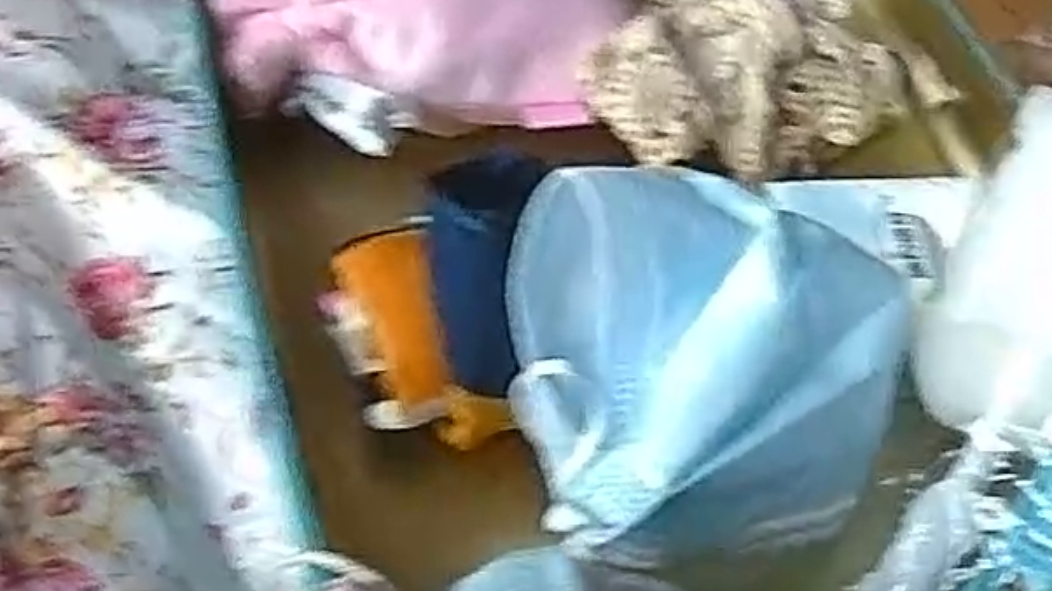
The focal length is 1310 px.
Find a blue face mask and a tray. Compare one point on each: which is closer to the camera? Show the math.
Blue face mask: pixel (706, 343), depth: about 23.5 cm
Tray: pixel (416, 509), depth: about 26.8 cm
Depths: 23.5 < 26.8
Answer: blue face mask
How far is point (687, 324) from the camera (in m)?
0.237
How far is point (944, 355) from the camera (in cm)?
24.8
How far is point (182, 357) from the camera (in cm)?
29.2
